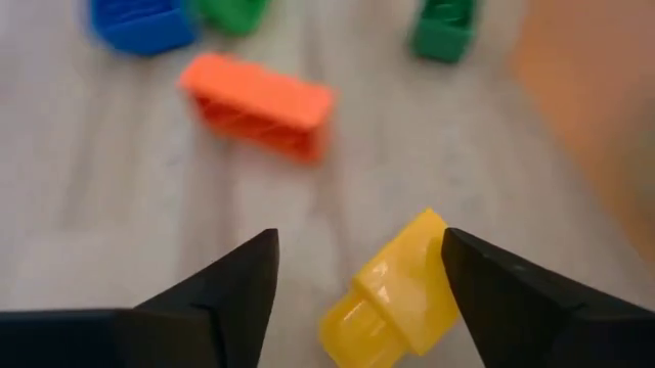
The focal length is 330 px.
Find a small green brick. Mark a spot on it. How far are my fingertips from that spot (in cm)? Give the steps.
Where the fingertips would meet: at (361, 241), depth ≈ 10.9 cm
Small green brick: at (444, 31), depth ≈ 15.7 cm
Ahead = object depth − fingertip depth = 15.7 − 10.9 = 4.8 cm
Right of the fingertips ≈ 4.4 cm
Down from the fingertips ≈ -9.2 cm
Straight-line distance = √(ahead² + right² + down²) = √(4.8² + 4.4² + (-9.2)²) = 11.3 cm
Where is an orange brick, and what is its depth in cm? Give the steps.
Position in the image: (260, 106)
Edge pixels: (180, 81), (326, 128)
Size in the image = √((326 − 180)² + (128 − 81)²) = 153 px
Real size ≈ 6.0 cm
Depth = focal length × real size / size in the image = 330 × 6.0 / 153 = 12.9 cm
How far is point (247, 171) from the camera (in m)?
0.145
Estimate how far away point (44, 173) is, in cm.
14.5
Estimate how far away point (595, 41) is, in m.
0.132
